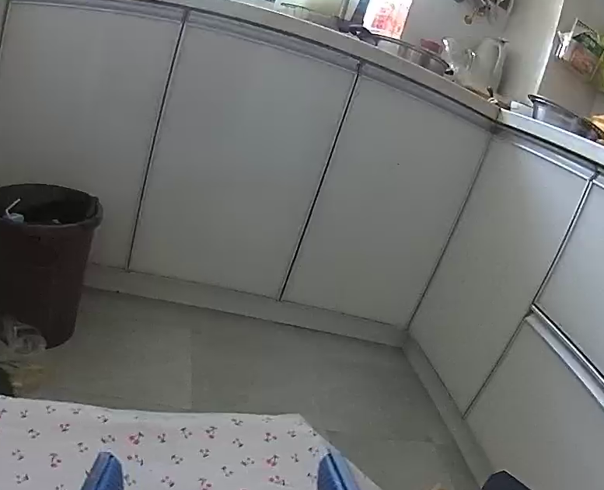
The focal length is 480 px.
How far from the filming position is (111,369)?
0.931 metres

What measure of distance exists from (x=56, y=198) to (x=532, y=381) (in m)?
1.106

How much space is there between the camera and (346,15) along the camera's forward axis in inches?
56.71

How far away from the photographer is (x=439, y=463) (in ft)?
3.330

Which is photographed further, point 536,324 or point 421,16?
point 421,16

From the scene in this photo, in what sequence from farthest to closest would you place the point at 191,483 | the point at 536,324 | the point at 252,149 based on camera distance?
1. the point at 252,149
2. the point at 536,324
3. the point at 191,483

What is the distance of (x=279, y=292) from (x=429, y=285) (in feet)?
1.449

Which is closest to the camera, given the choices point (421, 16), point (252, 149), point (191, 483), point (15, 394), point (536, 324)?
point (191, 483)

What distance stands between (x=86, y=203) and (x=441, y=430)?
1022 mm

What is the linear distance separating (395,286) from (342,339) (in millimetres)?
222

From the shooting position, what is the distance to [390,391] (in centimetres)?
123.1

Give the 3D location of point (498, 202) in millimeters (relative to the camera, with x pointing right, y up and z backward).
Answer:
(500, 126, -1152)

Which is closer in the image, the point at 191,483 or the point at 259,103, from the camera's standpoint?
the point at 191,483

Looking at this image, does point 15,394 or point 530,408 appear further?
point 530,408

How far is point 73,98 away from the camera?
0.961 m

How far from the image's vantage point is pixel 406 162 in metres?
1.202

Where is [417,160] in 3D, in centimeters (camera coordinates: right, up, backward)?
(29.9, 22.4, -120.4)

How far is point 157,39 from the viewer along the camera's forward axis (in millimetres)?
962

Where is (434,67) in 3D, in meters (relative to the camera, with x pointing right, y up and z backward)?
(0.390, 0.524, -1.291)

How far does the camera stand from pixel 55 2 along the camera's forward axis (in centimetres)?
86.8

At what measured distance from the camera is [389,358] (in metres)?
1.391

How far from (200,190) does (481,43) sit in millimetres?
1217

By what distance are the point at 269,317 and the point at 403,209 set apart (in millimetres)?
471
